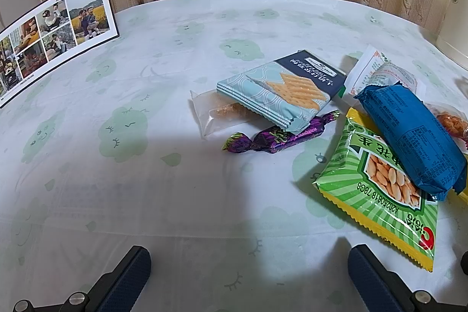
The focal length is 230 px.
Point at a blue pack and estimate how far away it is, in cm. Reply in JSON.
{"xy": [410, 135], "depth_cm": 11.9}
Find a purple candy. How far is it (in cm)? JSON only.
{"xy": [281, 135], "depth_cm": 14.3}
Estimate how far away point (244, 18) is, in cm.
31.5
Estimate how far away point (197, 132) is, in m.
0.161
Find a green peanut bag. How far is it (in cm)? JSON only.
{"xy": [376, 188], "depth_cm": 11.5}
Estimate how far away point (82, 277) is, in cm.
10.0
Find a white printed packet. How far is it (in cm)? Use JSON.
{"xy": [376, 70], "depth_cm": 18.7}
